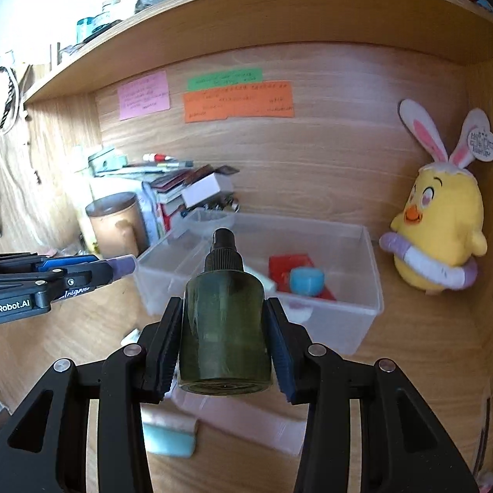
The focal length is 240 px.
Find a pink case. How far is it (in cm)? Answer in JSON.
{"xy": [246, 419], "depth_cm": 16.8}
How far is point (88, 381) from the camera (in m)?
0.063
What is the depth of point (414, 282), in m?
0.241
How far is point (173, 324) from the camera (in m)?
0.094
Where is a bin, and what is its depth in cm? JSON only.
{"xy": [366, 314], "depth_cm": 17.0}
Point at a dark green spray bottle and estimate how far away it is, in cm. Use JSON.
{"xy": [224, 326], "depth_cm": 9.1}
